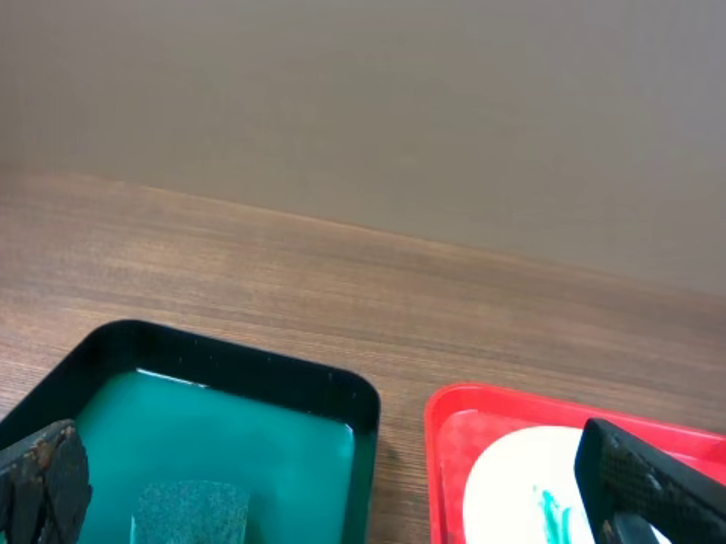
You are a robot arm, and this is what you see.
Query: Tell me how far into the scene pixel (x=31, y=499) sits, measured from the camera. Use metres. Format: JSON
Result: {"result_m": 0.077}
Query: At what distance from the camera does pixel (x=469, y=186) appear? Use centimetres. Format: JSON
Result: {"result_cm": 59.7}
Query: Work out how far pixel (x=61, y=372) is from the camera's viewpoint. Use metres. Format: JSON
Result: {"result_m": 0.269}
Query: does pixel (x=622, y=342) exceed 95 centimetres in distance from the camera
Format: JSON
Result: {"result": false}
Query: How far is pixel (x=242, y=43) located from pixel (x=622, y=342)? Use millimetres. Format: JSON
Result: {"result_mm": 504}
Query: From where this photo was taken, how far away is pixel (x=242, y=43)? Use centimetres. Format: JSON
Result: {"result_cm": 52.5}
